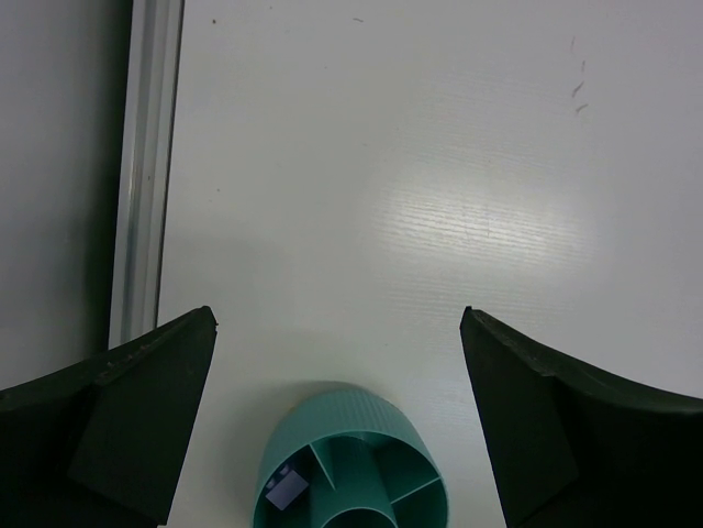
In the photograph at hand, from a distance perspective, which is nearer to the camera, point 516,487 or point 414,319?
point 516,487

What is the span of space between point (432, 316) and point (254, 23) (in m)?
0.294

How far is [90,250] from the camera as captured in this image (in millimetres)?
396

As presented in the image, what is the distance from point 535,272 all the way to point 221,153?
0.305 m

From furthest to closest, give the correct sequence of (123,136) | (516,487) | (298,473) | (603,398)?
(123,136) → (298,473) → (516,487) → (603,398)

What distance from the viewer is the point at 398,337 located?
39.9cm

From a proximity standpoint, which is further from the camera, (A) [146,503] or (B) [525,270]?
(B) [525,270]

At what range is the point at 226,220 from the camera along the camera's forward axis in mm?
366

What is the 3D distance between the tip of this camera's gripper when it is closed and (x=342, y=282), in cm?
23.7

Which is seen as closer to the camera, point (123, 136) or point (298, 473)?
point (298, 473)

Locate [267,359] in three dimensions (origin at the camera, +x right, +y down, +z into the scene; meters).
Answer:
(-0.079, 0.085, 0.386)

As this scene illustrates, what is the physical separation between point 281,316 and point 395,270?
4.34 inches

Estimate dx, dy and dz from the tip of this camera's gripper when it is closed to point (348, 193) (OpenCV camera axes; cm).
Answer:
(0.1, -8.1, 22.7)

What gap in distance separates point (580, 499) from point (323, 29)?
0.375m

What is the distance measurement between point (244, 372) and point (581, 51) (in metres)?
0.422

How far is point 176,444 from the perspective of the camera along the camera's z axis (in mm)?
118

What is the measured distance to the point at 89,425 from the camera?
0.263ft

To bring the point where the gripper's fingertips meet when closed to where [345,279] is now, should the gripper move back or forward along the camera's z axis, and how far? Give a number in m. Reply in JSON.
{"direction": "forward", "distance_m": 0.237}

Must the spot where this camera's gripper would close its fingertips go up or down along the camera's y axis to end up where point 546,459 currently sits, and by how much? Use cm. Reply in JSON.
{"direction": "down", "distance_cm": 2.0}

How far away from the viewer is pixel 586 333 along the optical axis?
0.424 metres

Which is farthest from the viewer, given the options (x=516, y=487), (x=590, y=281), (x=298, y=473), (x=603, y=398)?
(x=590, y=281)

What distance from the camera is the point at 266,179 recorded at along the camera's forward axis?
366 millimetres

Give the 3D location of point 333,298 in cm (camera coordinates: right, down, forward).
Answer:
(-2.0, 3.0, 38.7)

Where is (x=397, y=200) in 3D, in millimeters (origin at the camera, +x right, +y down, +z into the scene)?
(37, -57, 383)

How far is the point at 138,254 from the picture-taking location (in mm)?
383

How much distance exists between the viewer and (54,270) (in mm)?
358

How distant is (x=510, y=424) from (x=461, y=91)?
339 mm
